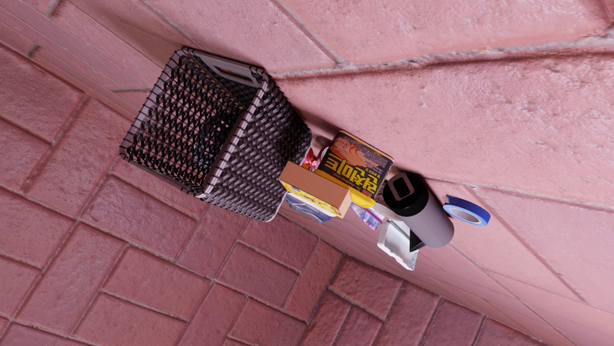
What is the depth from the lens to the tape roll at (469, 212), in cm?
89.2
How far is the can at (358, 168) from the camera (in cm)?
86.0
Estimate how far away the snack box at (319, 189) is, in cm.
83.7
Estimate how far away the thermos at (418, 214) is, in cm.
94.4
